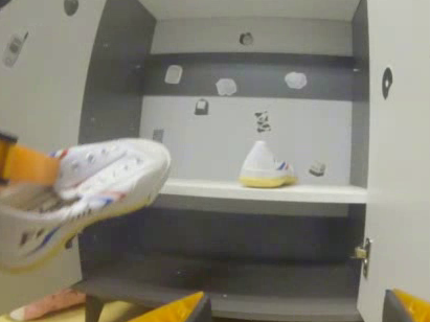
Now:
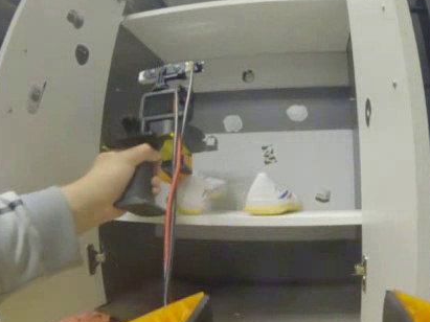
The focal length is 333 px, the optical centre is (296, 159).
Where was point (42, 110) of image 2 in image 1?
[20, 62]
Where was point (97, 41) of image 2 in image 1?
out of view
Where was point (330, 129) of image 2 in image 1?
[329, 99]
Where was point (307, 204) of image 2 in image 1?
[301, 177]
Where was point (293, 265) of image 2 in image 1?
[281, 242]
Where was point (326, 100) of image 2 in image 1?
[327, 69]
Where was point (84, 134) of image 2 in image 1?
[65, 90]
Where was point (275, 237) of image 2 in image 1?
[268, 211]
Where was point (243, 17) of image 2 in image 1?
out of view
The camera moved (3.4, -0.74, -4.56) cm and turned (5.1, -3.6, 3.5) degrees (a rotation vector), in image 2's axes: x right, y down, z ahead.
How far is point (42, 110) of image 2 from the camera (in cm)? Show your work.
Same point in image 1: (20, 62)
Lens distortion: too large to triangulate
Estimated depth ≈ 38.9 cm
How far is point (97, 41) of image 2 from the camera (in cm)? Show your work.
Same point in image 1: out of view, so can't triangulate
Estimated depth ≈ 52.2 cm
